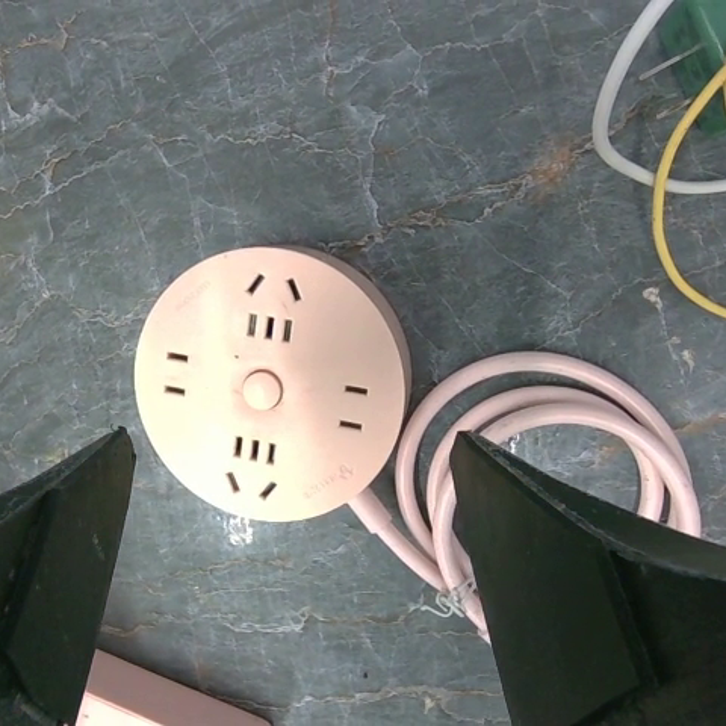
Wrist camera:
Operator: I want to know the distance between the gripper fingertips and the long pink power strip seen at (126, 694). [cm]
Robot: 18.5 cm
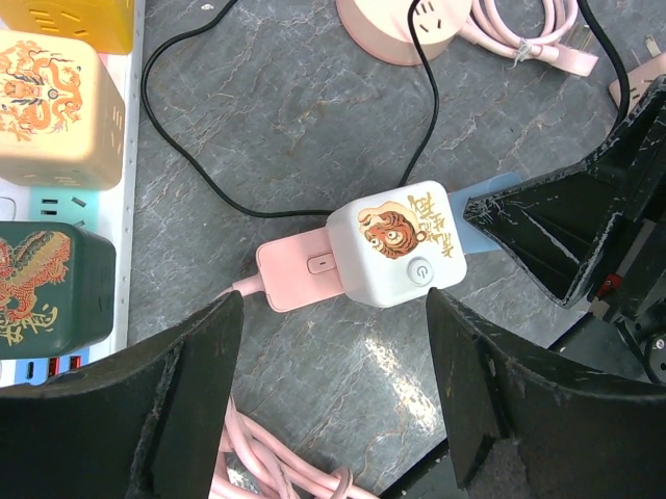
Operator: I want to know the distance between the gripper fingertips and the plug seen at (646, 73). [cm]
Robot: 35.2 cm
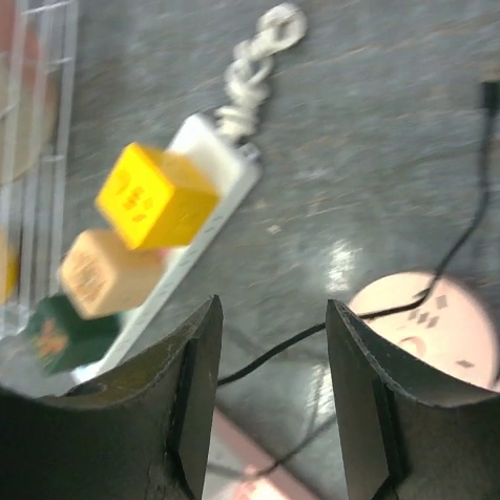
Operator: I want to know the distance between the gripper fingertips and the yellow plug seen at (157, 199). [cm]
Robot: 17.9 cm
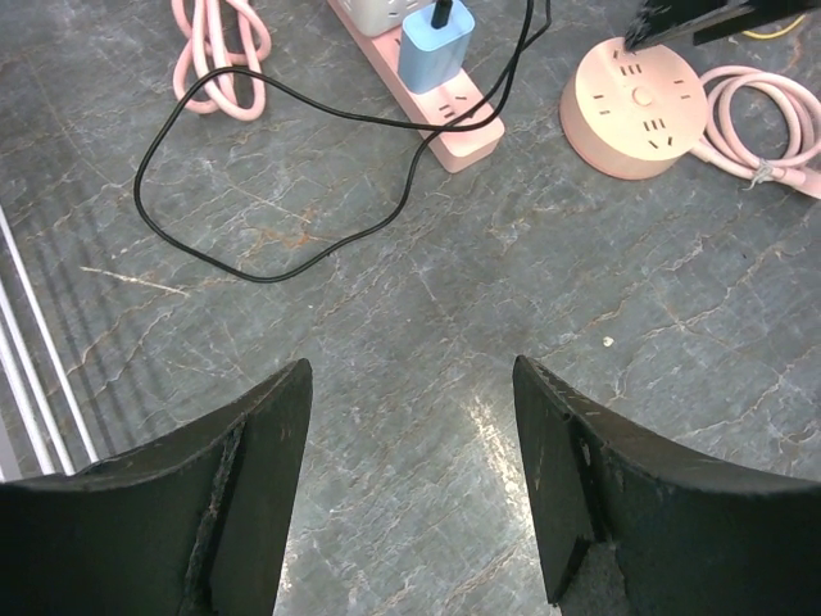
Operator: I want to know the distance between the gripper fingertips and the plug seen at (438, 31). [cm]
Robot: 23.6 cm
